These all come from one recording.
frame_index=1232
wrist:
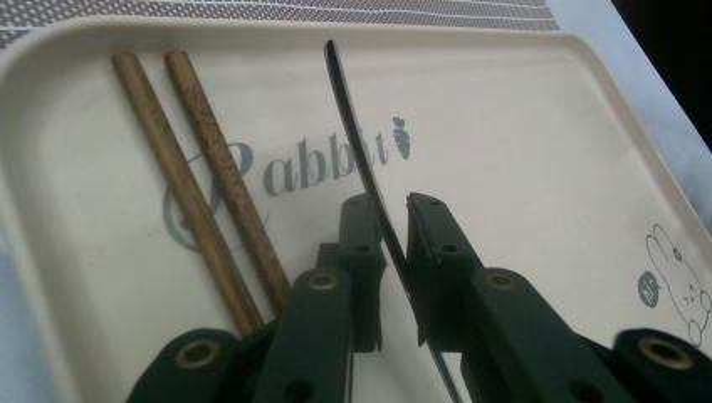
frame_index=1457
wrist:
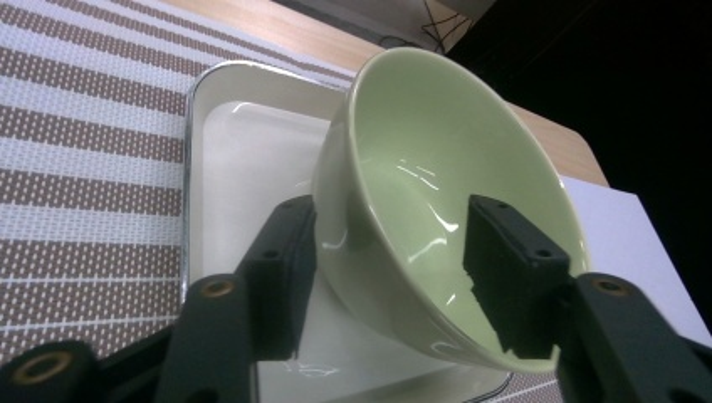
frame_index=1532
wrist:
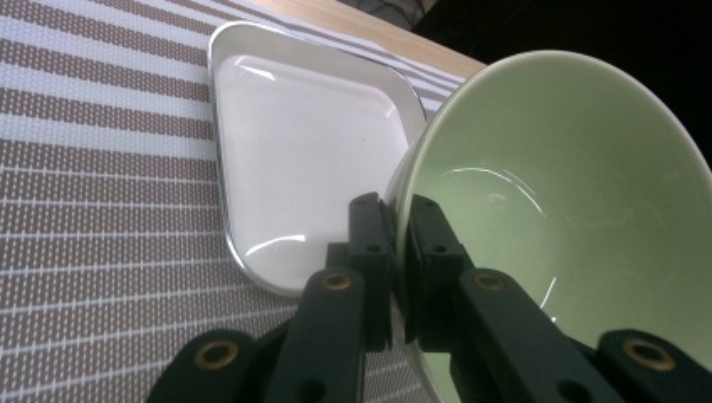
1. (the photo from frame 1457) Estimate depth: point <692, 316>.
I'd estimate 14.4 inches.
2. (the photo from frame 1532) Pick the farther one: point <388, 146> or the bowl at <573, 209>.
point <388, 146>
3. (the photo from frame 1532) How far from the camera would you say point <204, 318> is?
Looks like 6.0 inches.
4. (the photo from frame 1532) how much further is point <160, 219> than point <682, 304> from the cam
The gap is 1.2 inches.
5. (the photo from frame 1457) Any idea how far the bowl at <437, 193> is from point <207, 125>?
My estimate is 4.5 inches.
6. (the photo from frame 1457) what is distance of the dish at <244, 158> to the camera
6.2 inches or so.
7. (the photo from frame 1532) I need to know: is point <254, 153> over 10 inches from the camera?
no
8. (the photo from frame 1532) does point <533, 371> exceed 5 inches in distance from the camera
no
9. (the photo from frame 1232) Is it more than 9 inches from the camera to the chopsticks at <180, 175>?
no
